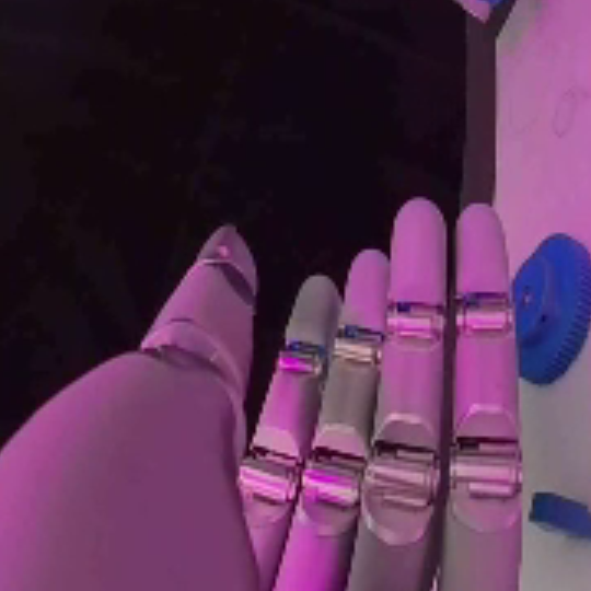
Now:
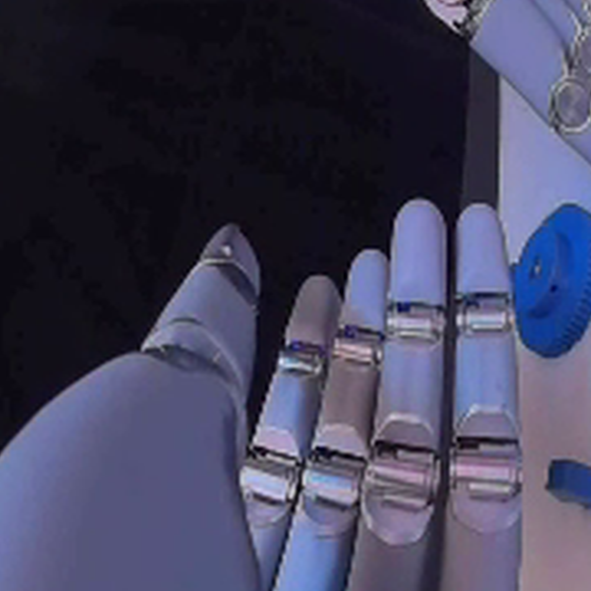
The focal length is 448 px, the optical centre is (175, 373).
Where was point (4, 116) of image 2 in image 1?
[2, 125]
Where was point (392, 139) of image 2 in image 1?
[389, 151]
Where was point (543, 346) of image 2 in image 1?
[533, 374]
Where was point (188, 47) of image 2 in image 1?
[186, 58]
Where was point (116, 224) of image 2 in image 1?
[113, 235]
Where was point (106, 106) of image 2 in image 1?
[104, 116]
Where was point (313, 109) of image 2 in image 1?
[310, 121]
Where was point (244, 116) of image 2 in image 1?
[241, 128]
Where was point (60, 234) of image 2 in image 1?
[57, 244]
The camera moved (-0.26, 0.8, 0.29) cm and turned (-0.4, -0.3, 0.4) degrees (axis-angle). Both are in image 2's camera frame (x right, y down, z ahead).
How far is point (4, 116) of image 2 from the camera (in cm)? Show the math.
Same point in image 1: (2, 125)
Lens distortion: too large to triangulate
Depth ≈ 65.5 cm
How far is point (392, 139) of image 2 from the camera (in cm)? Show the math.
Same point in image 1: (389, 151)
Lens distortion: too large to triangulate
Depth ≈ 59.2 cm
